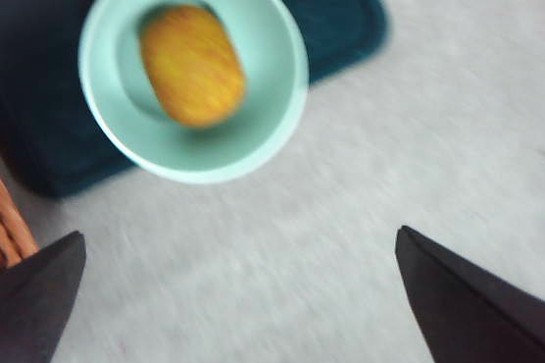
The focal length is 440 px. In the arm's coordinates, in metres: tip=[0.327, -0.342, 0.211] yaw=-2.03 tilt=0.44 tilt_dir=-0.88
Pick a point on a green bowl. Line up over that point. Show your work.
Green bowl: at (265, 138)
Spot straight below the gripper: (195, 187)
Offset right in the picture ≈ 0.037 m
Offset up in the picture ≈ 0.032 m
Picture right, in the arm's axes = (cos(yaw), sin(yaw)) = (cos(-2.03), sin(-2.03)) = (-0.443, -0.896)
Picture up, in the arm's axes = (-sin(yaw), cos(yaw)) = (0.896, -0.443)
Move = offset right · picture right + offset up · picture up = 0.037 · (-0.443, -0.896) + 0.032 · (0.896, -0.443) = (0.012, -0.047) m
New position = tip + move = (0.327, -0.342) + (0.012, -0.047) = (0.339, -0.389) m
Length of the move = √(0.012² + (-0.047)²) = 0.049 m
Lined up to begin with (within 0.02 m)? 0.049 ≥ 0.02, so no
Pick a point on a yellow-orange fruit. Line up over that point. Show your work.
Yellow-orange fruit: at (193, 65)
Spot straight below the gripper: (195, 187)
Offset right in the picture ≈ -0.005 m
Offset up in the picture ≈ 0.075 m
Picture right, in the arm's axes = (cos(yaw), sin(yaw)) = (cos(-2.03), sin(-2.03)) = (-0.443, -0.896)
Picture up, in the arm's axes = (-sin(yaw), cos(yaw)) = (0.896, -0.443)
Move = offset right · picture right + offset up · picture up = -0.005 · (-0.443, -0.896) + 0.075 · (0.896, -0.443) = (0.069, -0.029) m
New position = tip + move = (0.327, -0.342) + (0.069, -0.029) = (0.396, -0.371) m
Length of the move = √(0.069² + (-0.029)²) = 0.075 m
Lined up to begin with (within 0.02 m)? 0.075 ≥ 0.02, so no
